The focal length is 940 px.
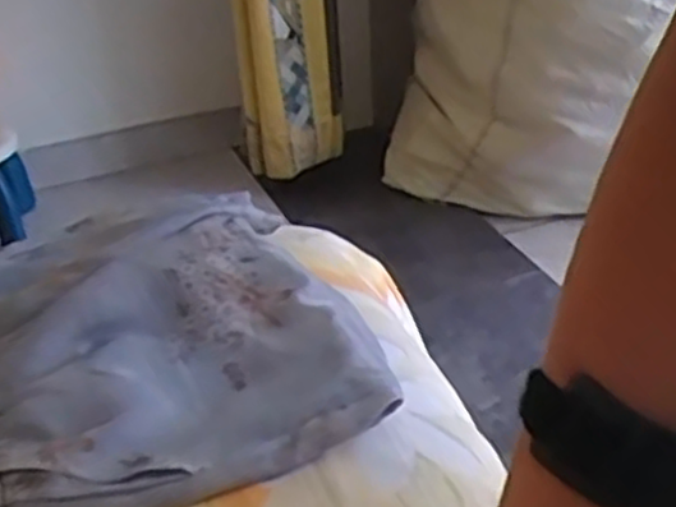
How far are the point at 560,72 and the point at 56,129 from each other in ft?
3.336

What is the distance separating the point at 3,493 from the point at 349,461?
0.222 m

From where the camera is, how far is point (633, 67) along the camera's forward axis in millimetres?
1654

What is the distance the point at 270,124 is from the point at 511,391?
0.773m

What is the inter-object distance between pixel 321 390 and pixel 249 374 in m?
0.074

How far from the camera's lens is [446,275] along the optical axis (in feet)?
5.550

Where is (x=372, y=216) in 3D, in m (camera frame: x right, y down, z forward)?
(0.069, -0.074, 1.878)

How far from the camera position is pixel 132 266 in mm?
753

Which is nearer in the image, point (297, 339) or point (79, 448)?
point (79, 448)

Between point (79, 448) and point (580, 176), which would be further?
point (580, 176)

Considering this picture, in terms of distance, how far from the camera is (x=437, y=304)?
5.182 feet

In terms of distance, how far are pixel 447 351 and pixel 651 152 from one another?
114.7 cm

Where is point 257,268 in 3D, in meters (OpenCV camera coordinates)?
(-0.066, 0.013, 0.766)

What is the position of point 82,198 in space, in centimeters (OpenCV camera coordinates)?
(-56.3, -12.1, 205.7)

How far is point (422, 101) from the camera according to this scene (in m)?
2.042

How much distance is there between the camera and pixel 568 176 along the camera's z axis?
5.991 feet

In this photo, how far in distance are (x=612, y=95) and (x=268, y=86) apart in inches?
25.78

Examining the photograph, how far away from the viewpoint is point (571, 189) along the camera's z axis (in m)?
1.837

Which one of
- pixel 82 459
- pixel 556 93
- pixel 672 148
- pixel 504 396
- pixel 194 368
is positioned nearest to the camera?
pixel 672 148

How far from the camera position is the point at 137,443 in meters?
0.629

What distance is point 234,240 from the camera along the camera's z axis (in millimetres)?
786

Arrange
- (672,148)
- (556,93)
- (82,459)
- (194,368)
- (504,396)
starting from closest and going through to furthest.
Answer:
(672,148) → (82,459) → (194,368) → (504,396) → (556,93)

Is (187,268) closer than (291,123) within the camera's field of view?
Yes
